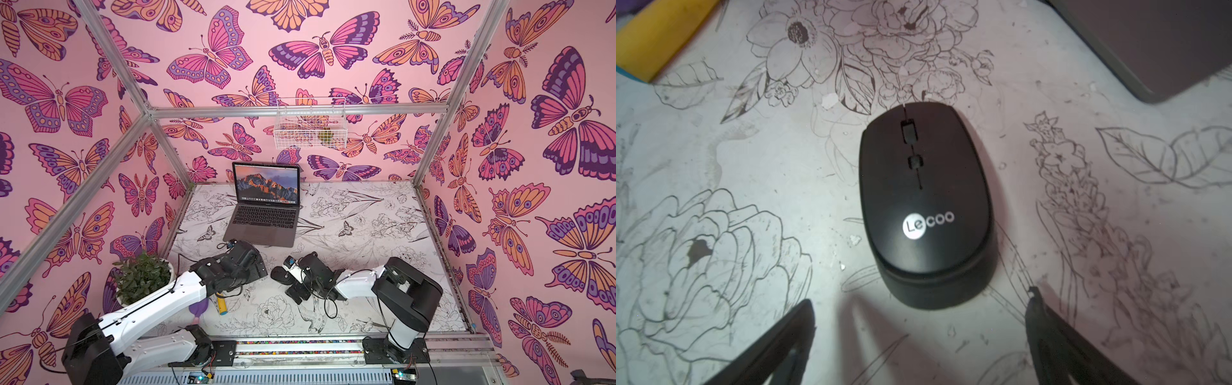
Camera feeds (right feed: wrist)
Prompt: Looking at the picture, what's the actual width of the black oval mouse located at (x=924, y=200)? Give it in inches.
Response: About 2.1 inches.

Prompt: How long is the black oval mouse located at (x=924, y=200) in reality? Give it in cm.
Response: About 9.5 centimeters.

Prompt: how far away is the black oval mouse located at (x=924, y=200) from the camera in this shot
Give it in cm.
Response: About 9.0 centimeters.

